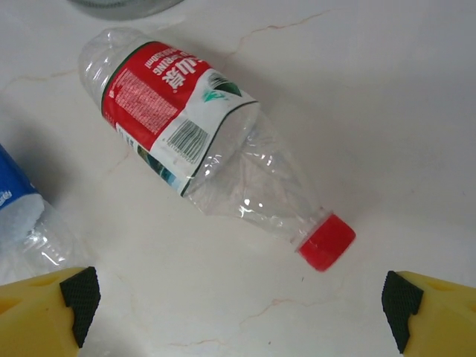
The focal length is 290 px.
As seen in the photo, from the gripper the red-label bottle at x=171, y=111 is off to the left.
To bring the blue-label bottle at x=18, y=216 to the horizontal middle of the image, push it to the right.
